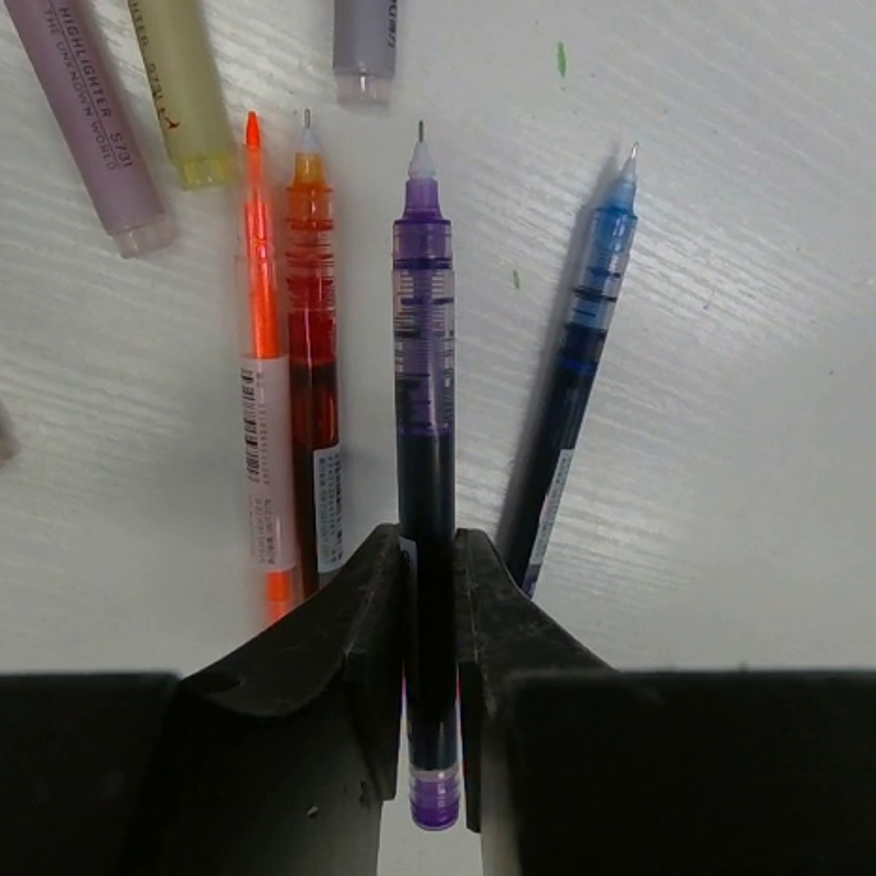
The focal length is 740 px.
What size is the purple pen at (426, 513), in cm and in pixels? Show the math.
True size ~ 13.1 cm
Opposite edges: (421, 124), (431, 829)
Size in pixels = sqrt((431 - 421)**2 + (829 - 124)**2) = 705 px
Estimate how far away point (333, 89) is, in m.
0.138
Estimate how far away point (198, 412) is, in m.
0.155
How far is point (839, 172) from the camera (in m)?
0.163
